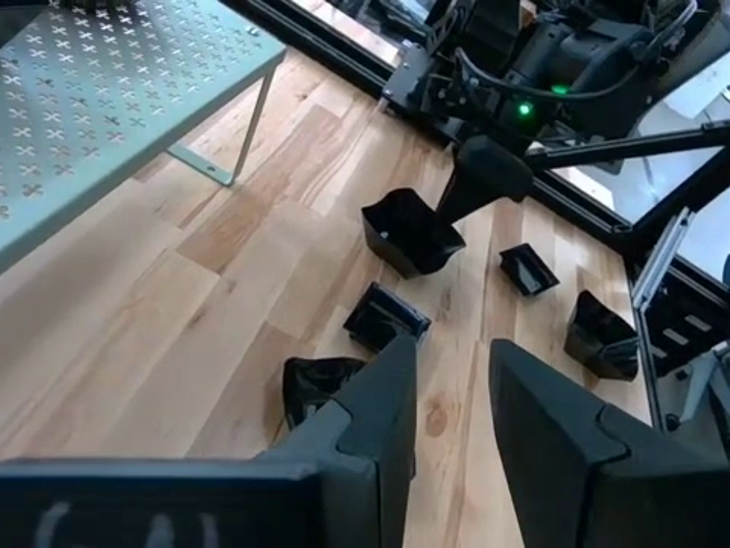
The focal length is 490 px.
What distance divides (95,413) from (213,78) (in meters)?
0.203

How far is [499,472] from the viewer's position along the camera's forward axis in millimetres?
379

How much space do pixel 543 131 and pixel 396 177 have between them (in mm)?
193

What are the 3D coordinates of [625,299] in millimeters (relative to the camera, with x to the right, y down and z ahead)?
(352, 34, 630)

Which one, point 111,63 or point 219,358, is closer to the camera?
point 111,63

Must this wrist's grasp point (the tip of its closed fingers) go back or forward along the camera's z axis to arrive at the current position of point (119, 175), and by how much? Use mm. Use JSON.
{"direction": "forward", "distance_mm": 125}

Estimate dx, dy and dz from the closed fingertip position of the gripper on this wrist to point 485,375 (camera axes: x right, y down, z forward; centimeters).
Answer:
(8.8, 7.2, 32.9)

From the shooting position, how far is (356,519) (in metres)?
0.043

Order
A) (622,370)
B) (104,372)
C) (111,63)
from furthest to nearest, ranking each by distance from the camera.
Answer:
(622,370) > (104,372) > (111,63)

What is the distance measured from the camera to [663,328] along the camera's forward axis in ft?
2.478

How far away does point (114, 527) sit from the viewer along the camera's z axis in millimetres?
38

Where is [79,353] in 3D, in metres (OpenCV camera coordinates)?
(-0.168, 0.047, 0.309)

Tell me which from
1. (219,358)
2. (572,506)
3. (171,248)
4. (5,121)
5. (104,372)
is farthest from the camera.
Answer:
(171,248)

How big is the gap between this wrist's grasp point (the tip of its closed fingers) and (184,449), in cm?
24.5

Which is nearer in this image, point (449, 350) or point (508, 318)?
point (449, 350)

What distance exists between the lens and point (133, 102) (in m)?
0.257

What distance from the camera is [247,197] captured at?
44.6 cm

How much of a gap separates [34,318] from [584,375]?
47.4 centimetres

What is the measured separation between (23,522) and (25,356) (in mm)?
308

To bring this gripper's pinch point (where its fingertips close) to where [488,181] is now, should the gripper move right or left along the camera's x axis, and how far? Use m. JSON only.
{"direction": "right", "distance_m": 0.082}

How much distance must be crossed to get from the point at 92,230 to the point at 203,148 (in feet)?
0.441

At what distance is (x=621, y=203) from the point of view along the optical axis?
0.761 meters

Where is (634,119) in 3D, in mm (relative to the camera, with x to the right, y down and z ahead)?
(215, -123, 371)

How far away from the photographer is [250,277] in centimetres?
39.5

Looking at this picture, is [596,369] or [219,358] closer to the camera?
[219,358]

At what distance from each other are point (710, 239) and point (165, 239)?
3349 millimetres

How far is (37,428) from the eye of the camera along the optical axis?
0.911 feet
